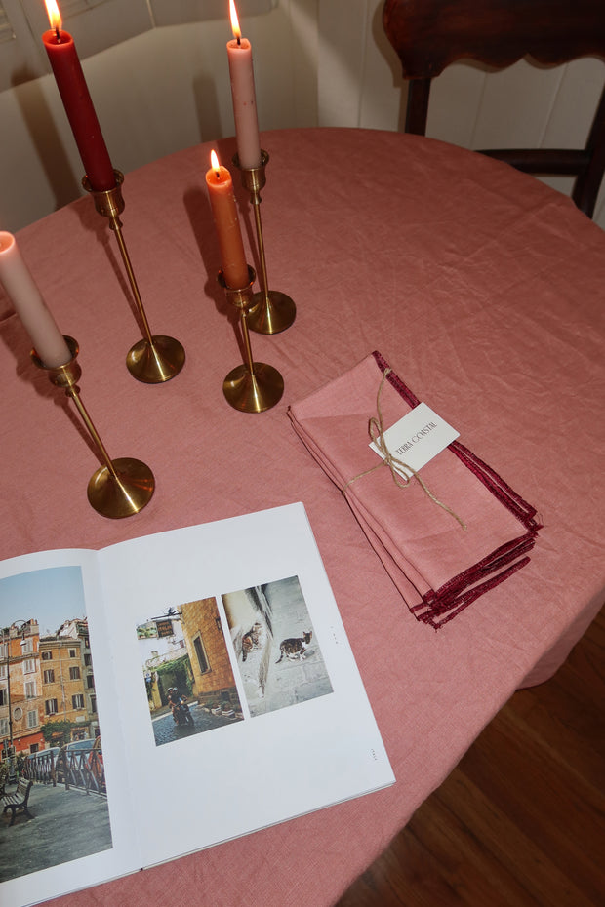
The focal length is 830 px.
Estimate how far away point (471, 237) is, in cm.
84.2
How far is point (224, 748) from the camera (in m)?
0.585
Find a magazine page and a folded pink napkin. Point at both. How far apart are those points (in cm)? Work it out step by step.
Magazine page: at (234, 682), depth ≈ 60.4 cm
Folded pink napkin: at (415, 506), depth ≈ 65.1 cm
Gap in the image plane ≈ 18.7 cm
Depth gap = 65.1 - 60.4 = 4.7 cm
Straight-line distance = √(gap in the image plane² + depth gap²) = √(18.7² + 4.7²) = 19.3 cm
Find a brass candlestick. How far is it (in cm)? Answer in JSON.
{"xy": [152, 347], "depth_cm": 75.4}
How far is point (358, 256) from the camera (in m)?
0.834
